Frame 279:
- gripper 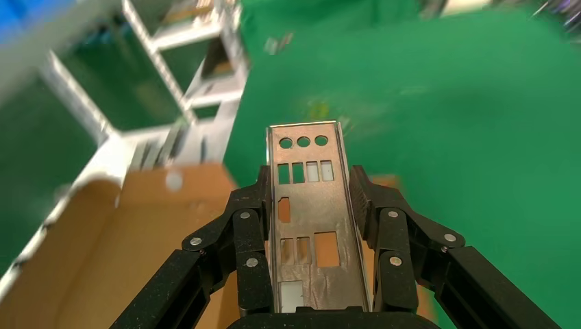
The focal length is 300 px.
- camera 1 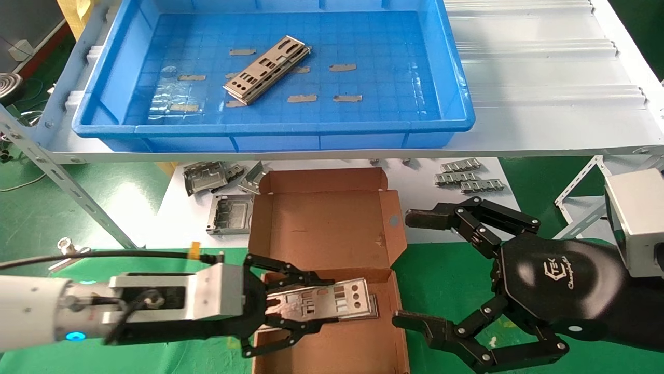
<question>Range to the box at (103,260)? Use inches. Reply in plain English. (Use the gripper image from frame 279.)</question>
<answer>Approximately 12.8 inches.</answer>
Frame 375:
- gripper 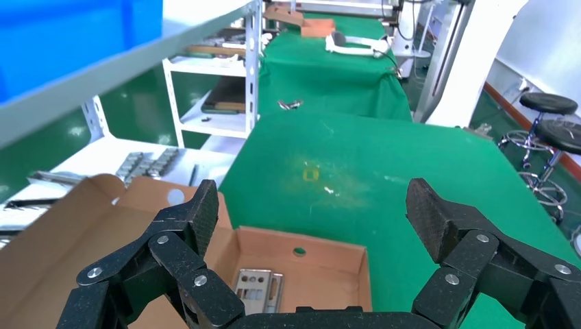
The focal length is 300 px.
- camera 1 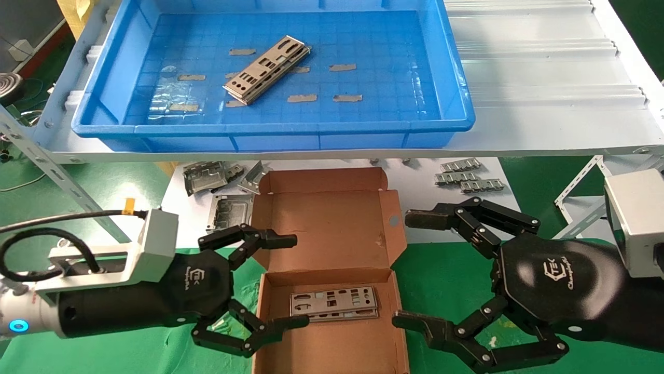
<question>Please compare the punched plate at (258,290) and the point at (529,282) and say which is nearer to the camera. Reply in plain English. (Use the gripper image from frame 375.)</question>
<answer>the point at (529,282)</answer>
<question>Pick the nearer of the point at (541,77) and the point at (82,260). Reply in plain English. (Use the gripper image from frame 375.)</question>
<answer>The closer one is the point at (82,260).</answer>
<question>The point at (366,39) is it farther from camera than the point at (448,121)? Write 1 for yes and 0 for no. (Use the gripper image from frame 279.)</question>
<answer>1</answer>
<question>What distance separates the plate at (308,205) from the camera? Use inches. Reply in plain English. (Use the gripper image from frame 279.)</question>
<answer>About 6.3 inches from the camera.</answer>
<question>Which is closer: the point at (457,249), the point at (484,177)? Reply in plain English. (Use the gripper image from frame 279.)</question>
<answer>That's the point at (457,249).</answer>
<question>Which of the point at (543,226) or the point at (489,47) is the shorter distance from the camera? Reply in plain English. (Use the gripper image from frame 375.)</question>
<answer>The point at (543,226) is in front.</answer>
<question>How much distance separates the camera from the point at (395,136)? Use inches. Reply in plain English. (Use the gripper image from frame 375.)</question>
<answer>It's 28.6 inches away.</answer>
